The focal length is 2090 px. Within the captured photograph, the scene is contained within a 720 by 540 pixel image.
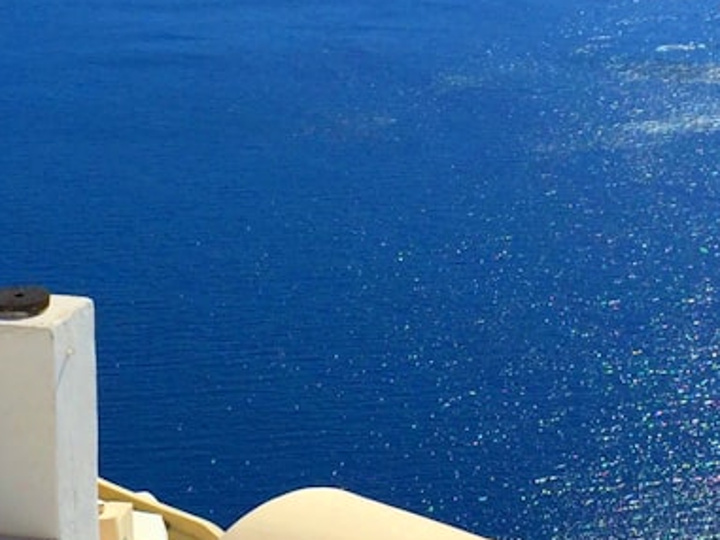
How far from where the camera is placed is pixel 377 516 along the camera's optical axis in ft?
44.6

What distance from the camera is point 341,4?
7111cm

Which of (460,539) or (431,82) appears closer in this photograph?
(460,539)

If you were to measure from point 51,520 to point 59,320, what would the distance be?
0.79 m

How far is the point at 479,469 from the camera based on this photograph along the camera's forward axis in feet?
122

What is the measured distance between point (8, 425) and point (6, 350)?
0.30 meters

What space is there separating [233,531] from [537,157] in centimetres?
4032

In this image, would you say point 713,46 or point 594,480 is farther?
point 713,46

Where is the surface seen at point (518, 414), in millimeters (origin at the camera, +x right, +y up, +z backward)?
(2904, -2658, -38858)

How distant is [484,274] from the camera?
4541 cm

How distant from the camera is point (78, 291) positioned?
4127 cm

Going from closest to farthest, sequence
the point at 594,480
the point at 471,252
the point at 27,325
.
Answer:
the point at 27,325 < the point at 594,480 < the point at 471,252

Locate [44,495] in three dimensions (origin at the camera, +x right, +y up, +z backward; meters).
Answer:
(-1.22, -0.87, -8.02)

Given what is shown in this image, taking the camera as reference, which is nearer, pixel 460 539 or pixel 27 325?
pixel 27 325

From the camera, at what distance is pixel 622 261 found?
4606cm

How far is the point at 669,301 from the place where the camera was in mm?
44175

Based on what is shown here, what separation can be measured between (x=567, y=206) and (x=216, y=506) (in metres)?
17.3

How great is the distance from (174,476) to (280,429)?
245cm

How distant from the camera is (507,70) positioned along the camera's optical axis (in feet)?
205

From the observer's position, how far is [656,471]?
121ft

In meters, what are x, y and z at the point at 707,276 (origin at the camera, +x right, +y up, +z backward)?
(7.42, -0.14, -45.64)

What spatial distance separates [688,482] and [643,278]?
30.3 feet

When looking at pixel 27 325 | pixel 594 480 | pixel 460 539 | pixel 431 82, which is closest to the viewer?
pixel 27 325
